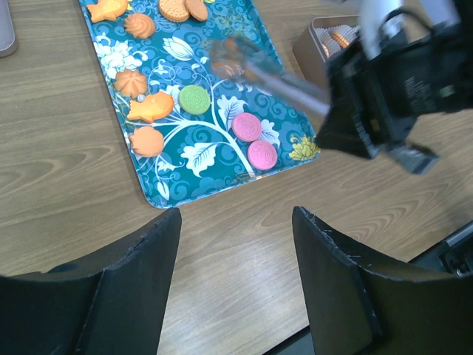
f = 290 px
Input: Is the green cookie seen at (194, 97) to the right or left of the gripper in the image?
Output: left
Input: Horizontally, is the gripper to the left or right of the teal floral tray seen at (202, 162) in the frame?
Output: right
Input: Quick check: is the round orange cookie seen at (146, 140) more than 30 cm away from the fingertips on the gripper, as the crow flies?
Output: nope
Input: To reach the green cookie seen at (194, 97), which vertical direction in the picture must the teal floral tray seen at (202, 162) travel?
Output: up
